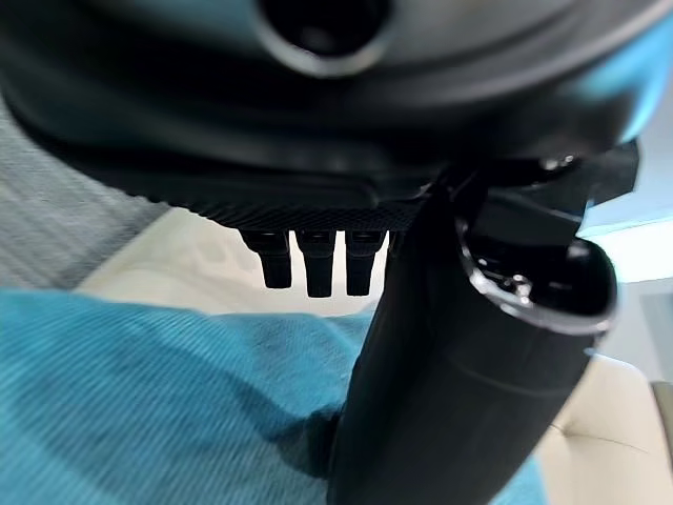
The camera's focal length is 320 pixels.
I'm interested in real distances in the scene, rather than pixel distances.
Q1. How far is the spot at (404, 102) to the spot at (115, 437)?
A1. Approx. 0.114 m

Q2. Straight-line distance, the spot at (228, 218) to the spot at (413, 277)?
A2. Approx. 0.051 m

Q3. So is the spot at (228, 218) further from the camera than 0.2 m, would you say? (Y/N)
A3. N

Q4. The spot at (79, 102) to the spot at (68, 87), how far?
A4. Approx. 0.002 m

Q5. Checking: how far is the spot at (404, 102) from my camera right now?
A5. Approx. 0.050 m

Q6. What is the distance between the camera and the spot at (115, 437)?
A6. Approx. 0.091 m

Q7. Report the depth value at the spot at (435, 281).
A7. Approx. 0.064 m

